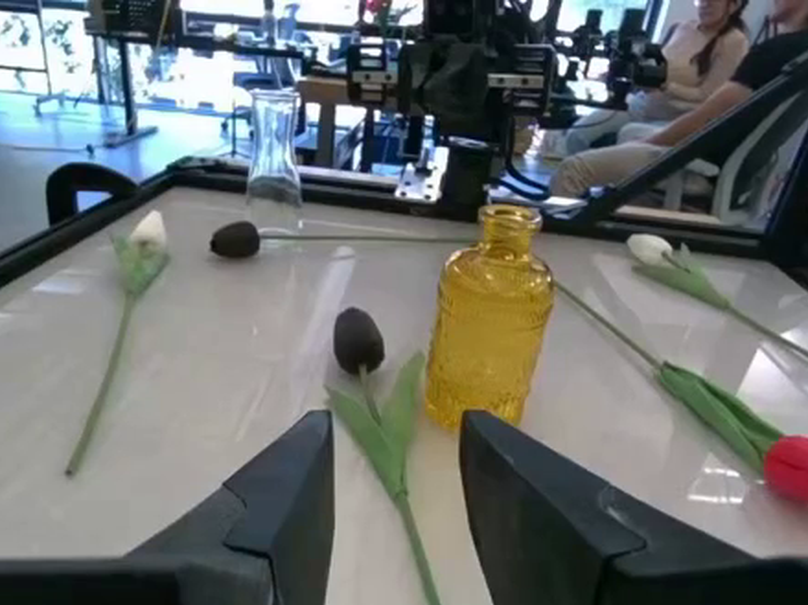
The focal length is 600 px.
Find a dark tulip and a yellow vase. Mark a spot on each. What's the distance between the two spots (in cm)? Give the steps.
Dark tulip: pixel (359, 346), depth ≈ 39.7 cm
Yellow vase: pixel (497, 282), depth ≈ 32.4 cm
Offset in the image plane ≈ 8.1 cm
Depth offset = 39.7 - 32.4 = 7.3 cm
Straight-line distance = sqrt(offset in the image plane^2 + depth offset^2) = sqrt(8.1^2 + 7.3^2) = 10.9 cm
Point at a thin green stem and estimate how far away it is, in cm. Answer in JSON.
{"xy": [744, 319], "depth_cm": 53.5}
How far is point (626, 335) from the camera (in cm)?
49.5
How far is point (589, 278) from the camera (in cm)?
59.6
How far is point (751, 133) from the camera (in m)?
0.677
